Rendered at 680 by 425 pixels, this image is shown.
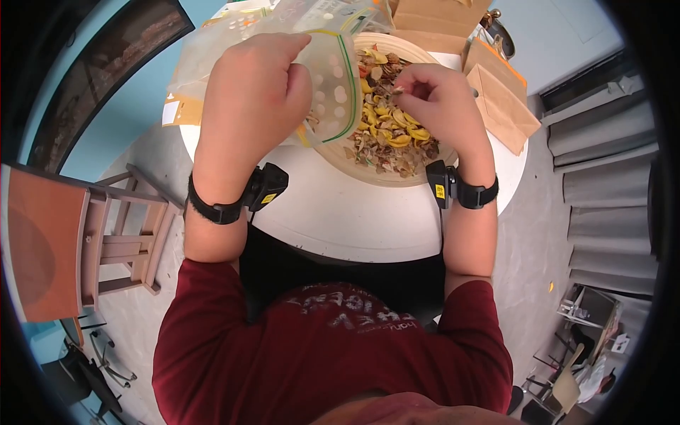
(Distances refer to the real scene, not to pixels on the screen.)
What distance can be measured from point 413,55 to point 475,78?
5.16 inches

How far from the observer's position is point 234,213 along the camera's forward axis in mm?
204

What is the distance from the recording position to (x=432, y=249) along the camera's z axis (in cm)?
34.1

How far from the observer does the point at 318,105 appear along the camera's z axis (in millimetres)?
262

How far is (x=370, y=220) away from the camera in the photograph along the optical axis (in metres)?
0.340

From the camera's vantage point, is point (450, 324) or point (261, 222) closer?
point (450, 324)

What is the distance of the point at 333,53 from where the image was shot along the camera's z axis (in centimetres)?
20.5

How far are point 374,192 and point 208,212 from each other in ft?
0.800

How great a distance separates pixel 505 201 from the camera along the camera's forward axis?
0.354 metres

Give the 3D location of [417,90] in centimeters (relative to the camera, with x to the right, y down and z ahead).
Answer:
(11.1, -15.2, 23.9)

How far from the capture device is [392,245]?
339mm

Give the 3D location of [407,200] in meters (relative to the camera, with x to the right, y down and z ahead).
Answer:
(0.123, -0.010, 0.343)

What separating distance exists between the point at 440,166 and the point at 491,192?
0.076 meters

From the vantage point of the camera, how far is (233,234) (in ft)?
0.914

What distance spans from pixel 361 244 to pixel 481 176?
0.674 feet

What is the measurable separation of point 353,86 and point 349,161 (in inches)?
4.34

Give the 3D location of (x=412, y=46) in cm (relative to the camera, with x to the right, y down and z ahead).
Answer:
(15.1, -30.4, 30.8)

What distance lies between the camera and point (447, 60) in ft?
1.193

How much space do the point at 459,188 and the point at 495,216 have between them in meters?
0.079
